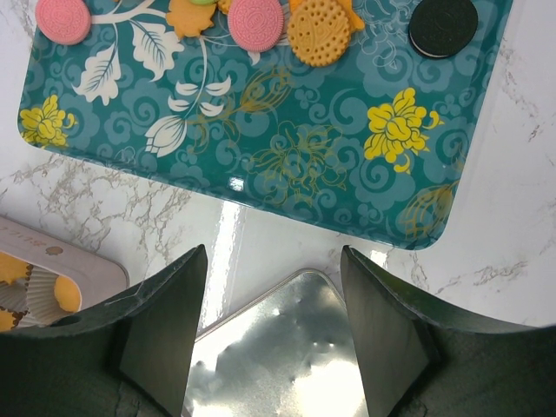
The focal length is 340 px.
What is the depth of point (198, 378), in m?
0.296
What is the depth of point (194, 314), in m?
0.129
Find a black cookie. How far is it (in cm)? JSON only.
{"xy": [443, 25], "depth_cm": 24.4}
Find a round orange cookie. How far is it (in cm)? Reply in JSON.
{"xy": [319, 28], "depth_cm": 25.0}
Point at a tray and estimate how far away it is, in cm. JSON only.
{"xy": [261, 130], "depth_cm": 28.0}
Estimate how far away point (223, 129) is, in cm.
28.5
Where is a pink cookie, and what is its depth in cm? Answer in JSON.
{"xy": [255, 21], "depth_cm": 26.2}
